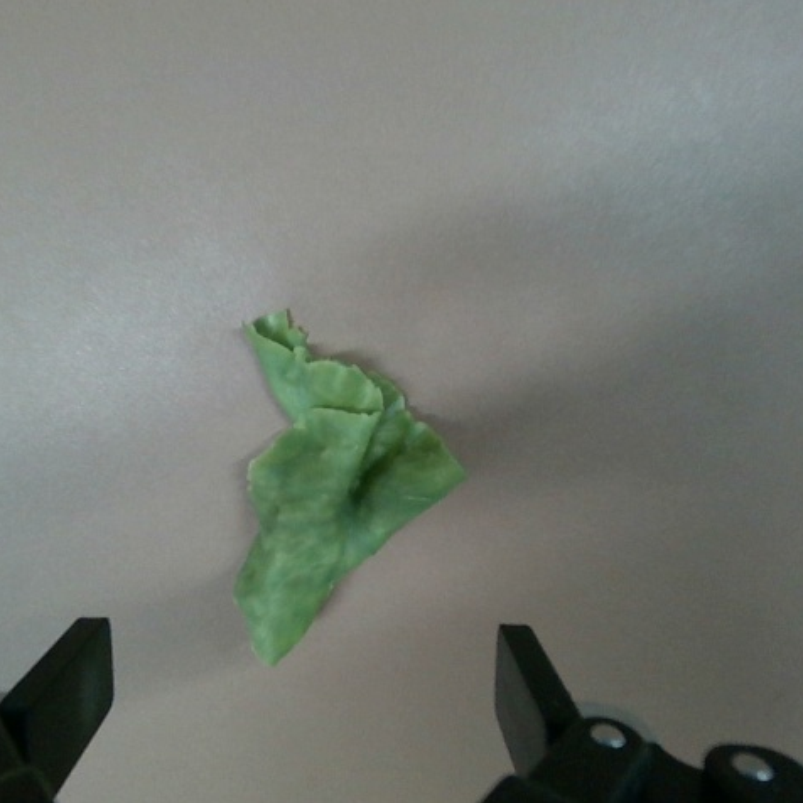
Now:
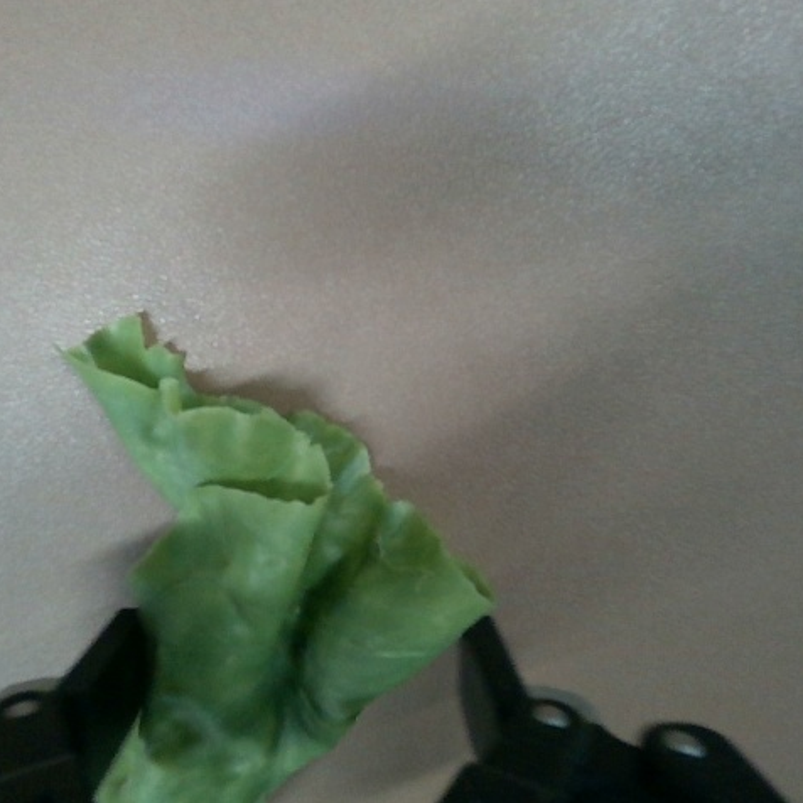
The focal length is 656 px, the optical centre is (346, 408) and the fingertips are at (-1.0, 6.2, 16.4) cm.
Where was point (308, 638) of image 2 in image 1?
[364, 493]
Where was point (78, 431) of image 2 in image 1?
[240, 372]
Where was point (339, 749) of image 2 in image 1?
[379, 552]
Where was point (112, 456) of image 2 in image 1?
[258, 388]
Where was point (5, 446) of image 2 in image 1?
[196, 378]
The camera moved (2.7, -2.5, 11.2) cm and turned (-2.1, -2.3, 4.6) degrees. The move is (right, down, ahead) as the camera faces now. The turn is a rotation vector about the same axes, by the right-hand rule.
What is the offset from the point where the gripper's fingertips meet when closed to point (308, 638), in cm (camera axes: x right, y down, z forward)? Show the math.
In image 1: (364, 493)
Lens distortion: small
With the camera's turn undone = (364, 493) rotated by (2.1, 2.3, -4.6) degrees = (396, 466)
Disparity in y = 466 − 638 = -172 px
Pixels from centre = 466 − 408 = 58 px
Depth = (focal length × move down − pixels from centre × move ahead) ÷ disparity = (656 × (-2.5) − 58 × 11.2) ÷ (-172) = (-1640 − 649.6) ÷ (-172) = -2289.6 ÷ (-172) = 13.3 cm
Right of the camera = (x − centre x) × depth ÷ focal length = (308 − 346) × 13.3 ÷ 656 = -0.8 cm
Down from the camera = (y − centre y) × depth ÷ focal length = (638 − 408) × 13.3 ÷ 656 = 4.7 cm
Offset = (right, down, depth) − fingertips = (-0.8, 4.7, 13.3) − (-1.0, 6.2, 16.4) = (0.2, -1.5, -3.1) cm
Would the fingertips close on that exact spot? no
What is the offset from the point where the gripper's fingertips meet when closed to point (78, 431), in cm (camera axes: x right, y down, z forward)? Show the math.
In image 1: (240, 372)
Lens distortion: small
With the camera's turn undone = (240, 372) rotated by (2.1, 2.3, -4.6) degrees = (263, 356)
Disparity in x = 263 − 78 = 185 px
Pixels from centre = 263 − 346 = -83 px
Depth = (focal length × move right − pixels from centre × move ahead) ÷ disparity = (656 × 2.7 − (-83) × 11.2) ÷ 185 = (1771.2 − (-929.6)) ÷ 185 = 2700.8 ÷ 185 = 14.6 cm
Right of the camera = (x − centre x) × depth ÷ focal length = (78 − 346) × 14.6 ÷ 656 = -6.0 cm
Down from the camera = (y − centre y) × depth ÷ focal length = (431 − 408) × 14.6 ÷ 656 = 0.5 cm
Offset = (right, down, depth) − fingertips = (-6.0, 0.5, 14.6) − (-1.0, 6.2, 16.4) = (-5.0, -5.7, -1.8) cm
Would the fingertips close on that exact spot? no
